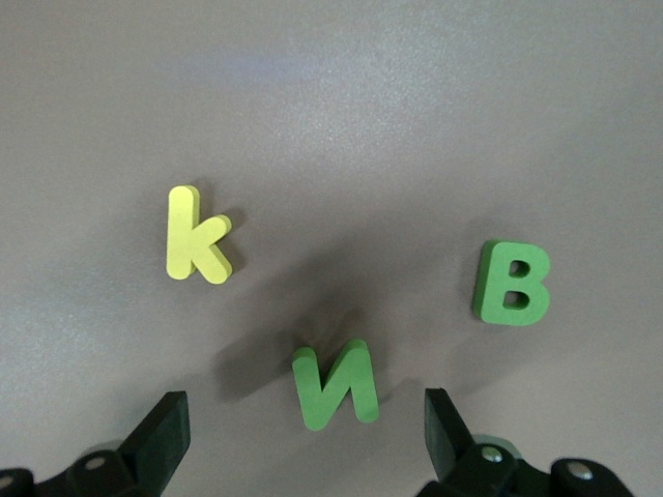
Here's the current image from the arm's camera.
To line the gripper up with the green letter at x=350, y=373, it should move 0.7 in to the right and 0.6 in up.
